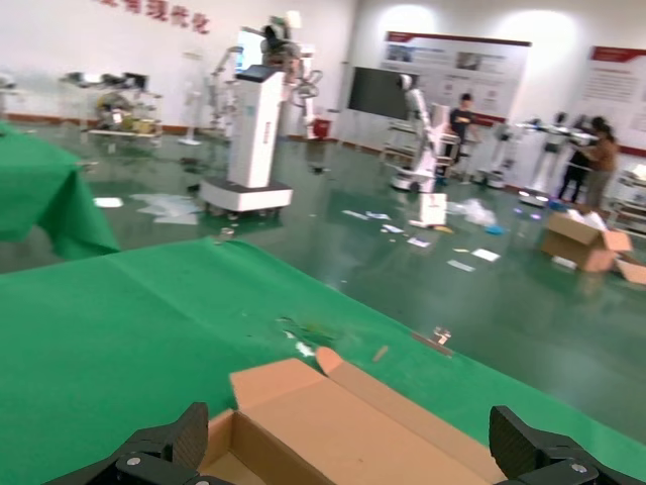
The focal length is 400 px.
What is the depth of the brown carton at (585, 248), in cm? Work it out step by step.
Physical size ≈ 39.1 cm
Edges: (580, 268), (592, 227)
Apparent size = √((592 − 580)² + (268 − 227)²) = 43 px
Depth = focal length × physical size ÷ apparent size = 400 × 39.1 ÷ 43 = 363.7 cm
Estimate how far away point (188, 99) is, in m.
5.871
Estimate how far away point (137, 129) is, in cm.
533.8
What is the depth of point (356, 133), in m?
7.010
